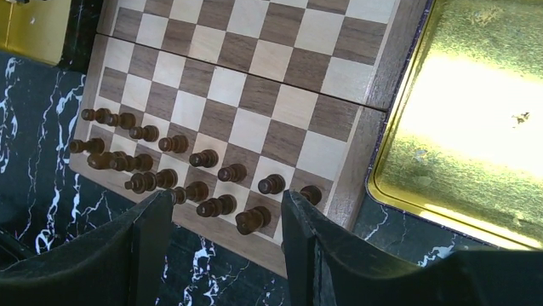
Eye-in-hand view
- sideways move needed to align with the gold tray at (489, 159)?
- Right: 17.5 cm.
- Tell me the distance between the camera and the gold tray at (489, 159).
- 24.7 cm.
